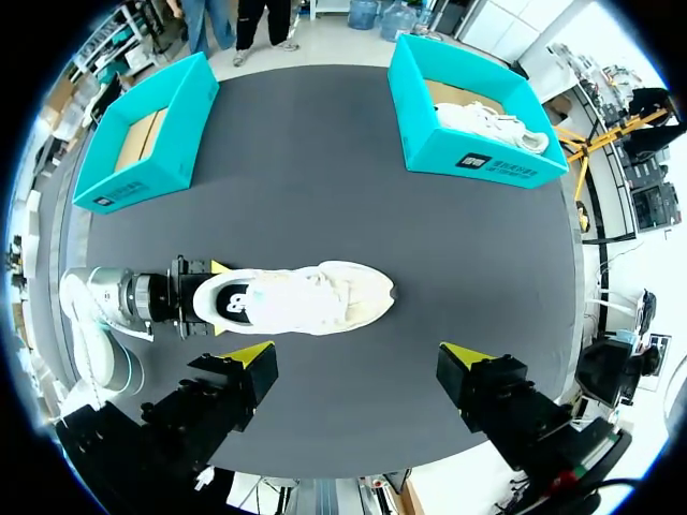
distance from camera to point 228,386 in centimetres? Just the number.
6.0
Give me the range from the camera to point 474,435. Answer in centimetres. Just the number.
38.2
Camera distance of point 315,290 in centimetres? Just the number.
27.3
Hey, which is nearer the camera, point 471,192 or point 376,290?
point 376,290
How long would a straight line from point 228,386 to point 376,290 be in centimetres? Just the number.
25.6
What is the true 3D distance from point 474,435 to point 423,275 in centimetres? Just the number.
43.9
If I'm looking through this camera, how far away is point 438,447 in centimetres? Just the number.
36.9
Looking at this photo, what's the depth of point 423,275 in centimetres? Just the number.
38.5
